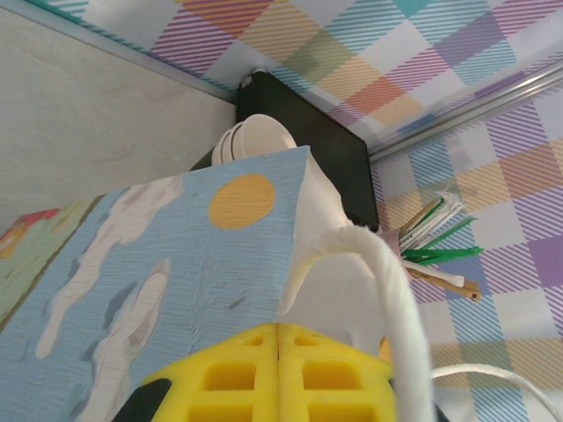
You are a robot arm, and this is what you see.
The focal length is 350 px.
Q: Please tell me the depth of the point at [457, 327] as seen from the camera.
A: about 729 millimeters
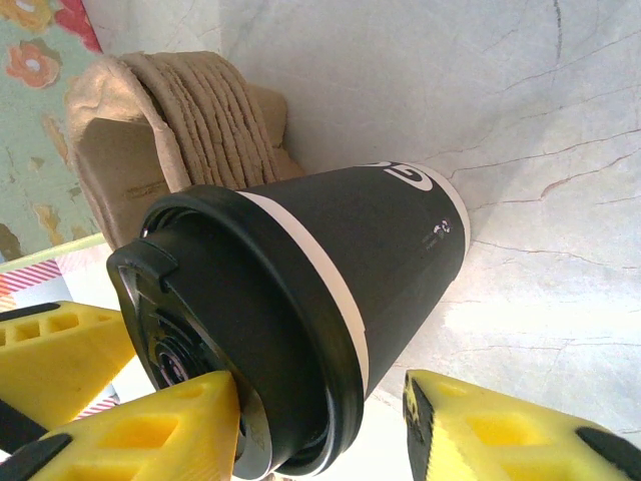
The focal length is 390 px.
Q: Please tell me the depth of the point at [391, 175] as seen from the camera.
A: about 142 millimeters
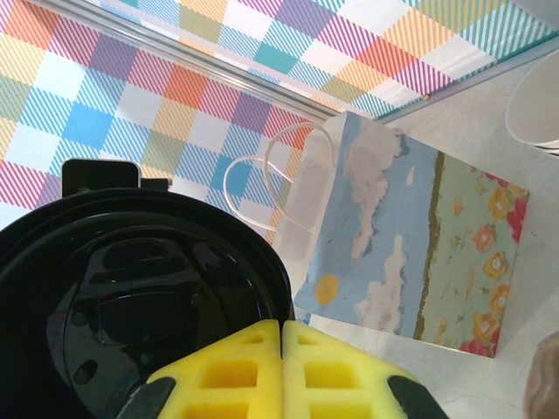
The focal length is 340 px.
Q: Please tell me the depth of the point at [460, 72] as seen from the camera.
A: about 619 millimeters
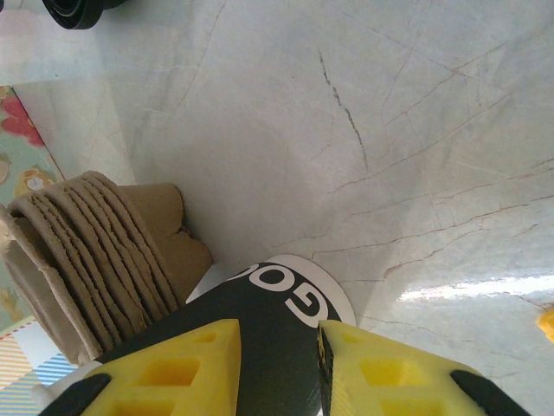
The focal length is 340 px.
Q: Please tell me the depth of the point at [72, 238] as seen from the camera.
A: about 147 millimeters
